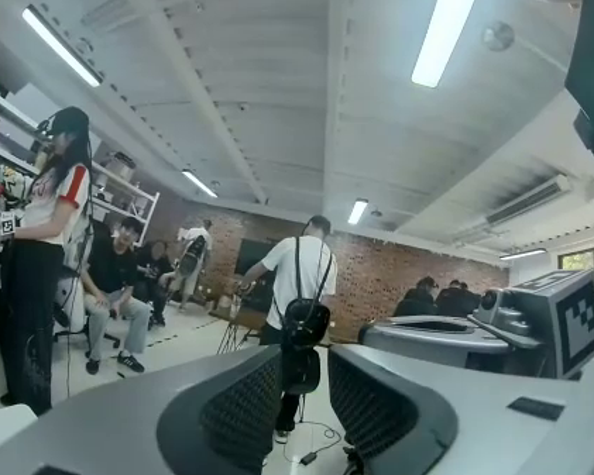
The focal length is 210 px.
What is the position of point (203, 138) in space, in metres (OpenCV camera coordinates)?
(-1.534, -1.609, 3.181)

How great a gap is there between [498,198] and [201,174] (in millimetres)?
5811

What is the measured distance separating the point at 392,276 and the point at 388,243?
0.816 metres

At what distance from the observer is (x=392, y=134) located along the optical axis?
2.157m

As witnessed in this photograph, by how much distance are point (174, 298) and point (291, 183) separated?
3.358 metres

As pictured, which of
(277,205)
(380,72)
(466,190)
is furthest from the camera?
(277,205)

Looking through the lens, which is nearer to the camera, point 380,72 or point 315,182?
point 380,72

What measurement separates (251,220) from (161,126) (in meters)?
2.847

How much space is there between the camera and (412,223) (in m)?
4.289

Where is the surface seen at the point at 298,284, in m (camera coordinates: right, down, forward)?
(0.008, 0.299, 1.347)

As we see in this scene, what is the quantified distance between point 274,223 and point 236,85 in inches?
133.10

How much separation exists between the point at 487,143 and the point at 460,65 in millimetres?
1026

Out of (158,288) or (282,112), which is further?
(158,288)

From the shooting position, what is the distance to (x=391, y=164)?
2.685 meters

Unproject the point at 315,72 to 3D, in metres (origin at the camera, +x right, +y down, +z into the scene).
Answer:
(0.150, -1.514, 1.661)

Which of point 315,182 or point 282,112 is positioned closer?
point 282,112

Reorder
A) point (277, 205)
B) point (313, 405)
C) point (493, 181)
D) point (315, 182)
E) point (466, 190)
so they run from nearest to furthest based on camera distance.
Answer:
point (313, 405), point (493, 181), point (466, 190), point (315, 182), point (277, 205)

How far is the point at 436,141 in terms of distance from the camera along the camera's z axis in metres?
2.013

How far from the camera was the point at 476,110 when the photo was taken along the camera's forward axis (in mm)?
1425

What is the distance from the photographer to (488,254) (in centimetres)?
438.8

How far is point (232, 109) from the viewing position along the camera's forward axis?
2.397 meters

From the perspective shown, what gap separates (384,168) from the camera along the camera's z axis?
283.3 centimetres

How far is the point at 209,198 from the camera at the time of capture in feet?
17.988
